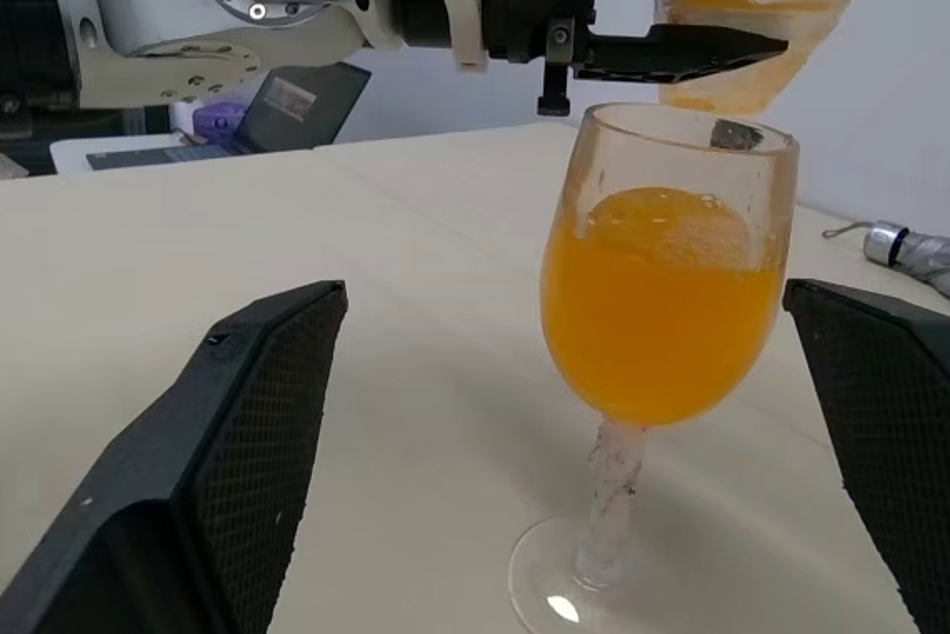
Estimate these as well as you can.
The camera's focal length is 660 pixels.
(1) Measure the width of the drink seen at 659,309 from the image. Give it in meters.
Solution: 0.064 m
